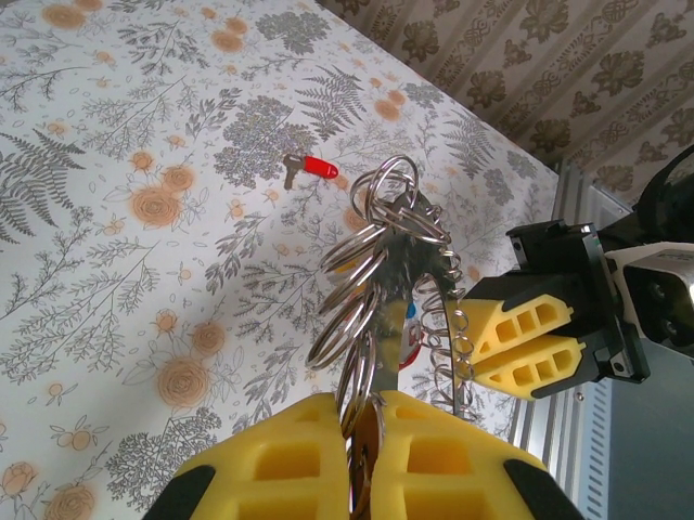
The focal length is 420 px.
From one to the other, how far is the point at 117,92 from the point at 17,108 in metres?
0.092

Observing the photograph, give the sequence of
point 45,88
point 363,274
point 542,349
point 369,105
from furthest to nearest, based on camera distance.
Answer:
point 369,105 → point 45,88 → point 542,349 → point 363,274

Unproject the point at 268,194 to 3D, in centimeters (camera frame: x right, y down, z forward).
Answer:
(-9.1, -7.3, 46.9)

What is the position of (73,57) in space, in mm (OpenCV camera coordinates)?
(-301, -220, 453)

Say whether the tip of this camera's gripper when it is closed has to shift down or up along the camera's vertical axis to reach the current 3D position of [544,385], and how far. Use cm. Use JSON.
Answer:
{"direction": "down", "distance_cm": 3.3}

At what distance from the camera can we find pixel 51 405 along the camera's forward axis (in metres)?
0.305

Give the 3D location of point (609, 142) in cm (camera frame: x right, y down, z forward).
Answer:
(43.9, -20.0, 70.8)

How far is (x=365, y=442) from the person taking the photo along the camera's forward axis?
0.269 feet

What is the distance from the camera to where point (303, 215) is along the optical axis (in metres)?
0.475

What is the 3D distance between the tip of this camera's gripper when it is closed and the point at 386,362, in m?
0.013

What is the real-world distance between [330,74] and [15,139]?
39.3 cm

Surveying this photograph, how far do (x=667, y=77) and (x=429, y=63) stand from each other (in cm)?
35.7

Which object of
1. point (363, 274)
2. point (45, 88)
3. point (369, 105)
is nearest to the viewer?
point (363, 274)

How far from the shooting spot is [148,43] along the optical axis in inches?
19.85

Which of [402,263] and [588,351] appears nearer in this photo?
[402,263]

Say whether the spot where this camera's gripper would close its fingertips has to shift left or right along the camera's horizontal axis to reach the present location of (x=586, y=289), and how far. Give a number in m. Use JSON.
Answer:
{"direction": "right", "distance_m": 0.128}

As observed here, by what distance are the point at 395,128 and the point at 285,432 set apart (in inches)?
23.12

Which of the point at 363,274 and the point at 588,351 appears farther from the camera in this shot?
the point at 588,351

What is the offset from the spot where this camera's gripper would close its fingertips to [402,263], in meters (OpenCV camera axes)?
(0.012, -0.034, 0.017)

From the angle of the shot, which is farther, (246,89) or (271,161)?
(246,89)

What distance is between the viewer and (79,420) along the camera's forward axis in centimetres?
30.7

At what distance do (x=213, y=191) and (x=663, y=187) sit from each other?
1.269 ft

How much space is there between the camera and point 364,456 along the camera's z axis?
0.081 meters

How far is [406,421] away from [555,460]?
46.8 cm

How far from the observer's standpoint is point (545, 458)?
1.467 feet

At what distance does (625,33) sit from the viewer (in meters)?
0.594

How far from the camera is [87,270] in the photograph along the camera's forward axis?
1.173 feet
